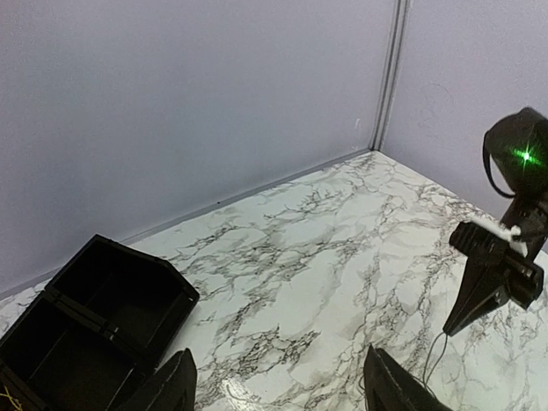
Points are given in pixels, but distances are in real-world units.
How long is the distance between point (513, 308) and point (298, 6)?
0.692 metres

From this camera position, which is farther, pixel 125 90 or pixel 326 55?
pixel 326 55

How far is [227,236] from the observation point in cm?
52.4

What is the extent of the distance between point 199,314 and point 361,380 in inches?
9.25

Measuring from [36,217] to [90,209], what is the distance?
99 mm

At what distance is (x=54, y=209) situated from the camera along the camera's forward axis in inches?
15.70

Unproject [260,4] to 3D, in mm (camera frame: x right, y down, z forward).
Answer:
(-24, -357, 447)

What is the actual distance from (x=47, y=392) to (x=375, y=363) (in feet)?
1.368

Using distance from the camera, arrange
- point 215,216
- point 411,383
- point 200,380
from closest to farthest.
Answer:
point 411,383 < point 200,380 < point 215,216

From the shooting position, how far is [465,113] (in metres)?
0.635

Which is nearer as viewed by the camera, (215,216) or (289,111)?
(215,216)

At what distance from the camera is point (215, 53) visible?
1.481 feet

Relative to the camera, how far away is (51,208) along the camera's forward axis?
394mm

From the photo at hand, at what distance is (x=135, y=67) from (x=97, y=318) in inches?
13.83

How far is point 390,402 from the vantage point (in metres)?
0.067

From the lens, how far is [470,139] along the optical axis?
0.647 metres

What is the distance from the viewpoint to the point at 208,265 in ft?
1.528

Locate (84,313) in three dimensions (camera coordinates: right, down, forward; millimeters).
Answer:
(-223, 125, 283)

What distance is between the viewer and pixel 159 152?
482mm

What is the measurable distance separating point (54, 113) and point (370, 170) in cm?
70.6

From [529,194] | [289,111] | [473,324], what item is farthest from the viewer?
[289,111]

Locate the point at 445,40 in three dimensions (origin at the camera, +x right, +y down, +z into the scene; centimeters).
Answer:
(44.1, -43.1, 59.9)

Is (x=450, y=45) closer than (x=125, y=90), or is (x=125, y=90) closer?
(x=125, y=90)
